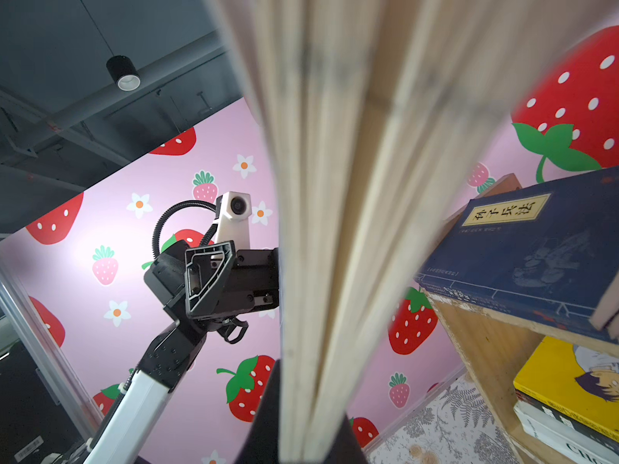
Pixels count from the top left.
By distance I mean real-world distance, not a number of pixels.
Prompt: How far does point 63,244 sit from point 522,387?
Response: 95 centimetres

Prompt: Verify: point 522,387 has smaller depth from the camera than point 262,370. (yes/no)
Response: yes

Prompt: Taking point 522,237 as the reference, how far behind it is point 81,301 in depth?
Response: 40 centimetres

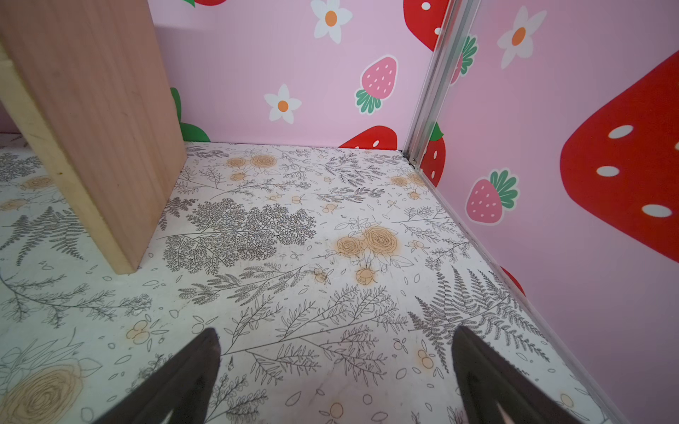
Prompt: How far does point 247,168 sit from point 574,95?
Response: 40 centimetres

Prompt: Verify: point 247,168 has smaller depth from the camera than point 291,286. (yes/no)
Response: no

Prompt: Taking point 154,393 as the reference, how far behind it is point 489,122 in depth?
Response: 29 centimetres

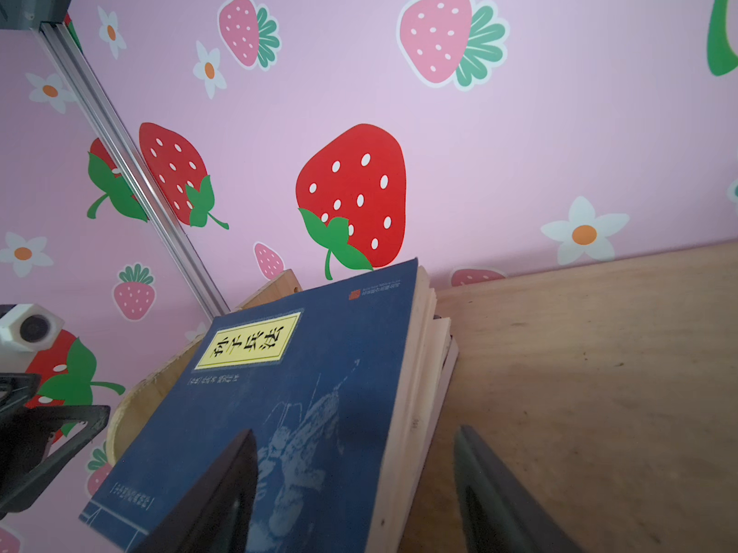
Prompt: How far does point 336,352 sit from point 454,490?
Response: 7 centimetres

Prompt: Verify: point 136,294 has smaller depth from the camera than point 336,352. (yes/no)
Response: no

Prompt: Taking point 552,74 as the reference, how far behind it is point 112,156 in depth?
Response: 30 centimetres

